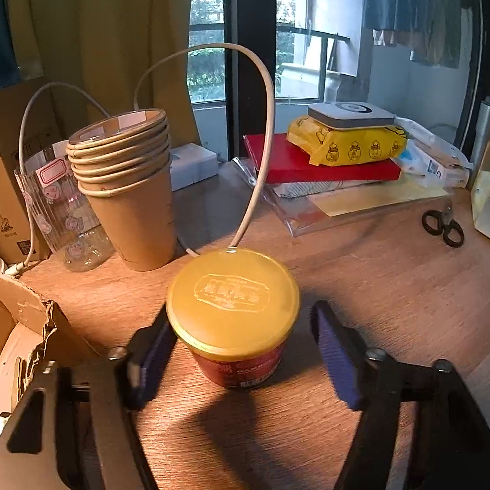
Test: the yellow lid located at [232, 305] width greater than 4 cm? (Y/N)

Y.

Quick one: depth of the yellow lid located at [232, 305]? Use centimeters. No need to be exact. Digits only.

10

